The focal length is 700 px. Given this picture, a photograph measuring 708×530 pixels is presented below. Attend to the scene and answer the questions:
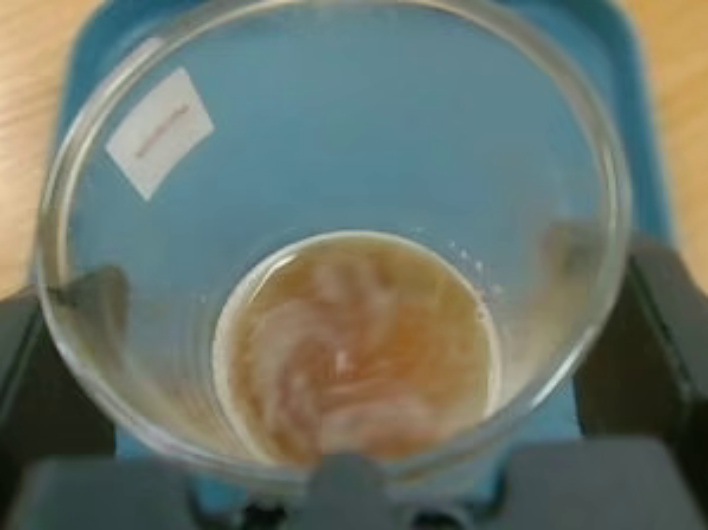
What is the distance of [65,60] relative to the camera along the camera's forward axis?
0.752 ft

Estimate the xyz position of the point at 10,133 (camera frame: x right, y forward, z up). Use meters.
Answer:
(-0.106, 0.218, 0.041)

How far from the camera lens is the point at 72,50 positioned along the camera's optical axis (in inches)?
8.52

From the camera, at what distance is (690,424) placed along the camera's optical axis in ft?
0.247

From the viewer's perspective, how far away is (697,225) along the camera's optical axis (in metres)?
0.200

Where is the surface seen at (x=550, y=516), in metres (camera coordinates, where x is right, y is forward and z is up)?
(0.015, 0.052, -0.019)

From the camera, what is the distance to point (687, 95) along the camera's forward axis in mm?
219

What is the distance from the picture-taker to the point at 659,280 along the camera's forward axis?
93 mm

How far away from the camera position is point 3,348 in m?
0.089

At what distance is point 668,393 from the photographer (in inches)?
3.11

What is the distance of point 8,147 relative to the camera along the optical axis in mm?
216
